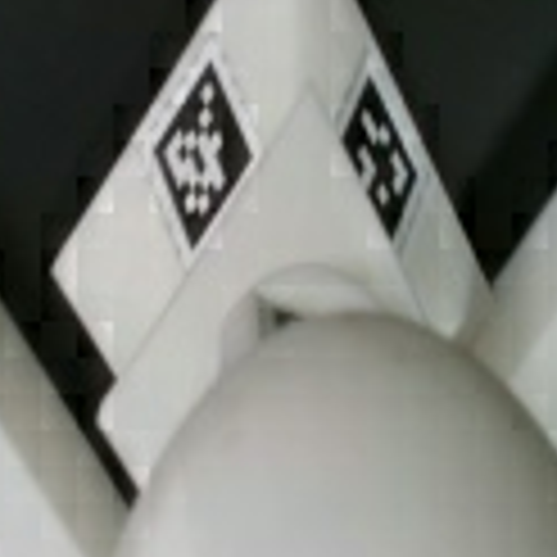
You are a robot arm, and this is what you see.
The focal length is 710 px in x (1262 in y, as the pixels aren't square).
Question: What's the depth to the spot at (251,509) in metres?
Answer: 0.062 metres.

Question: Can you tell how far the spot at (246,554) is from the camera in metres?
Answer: 0.060 metres.

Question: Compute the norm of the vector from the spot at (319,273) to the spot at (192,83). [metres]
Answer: 0.063 metres.

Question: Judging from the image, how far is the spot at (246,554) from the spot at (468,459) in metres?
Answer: 0.020 metres.

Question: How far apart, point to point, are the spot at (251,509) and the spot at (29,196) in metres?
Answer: 0.151 metres.

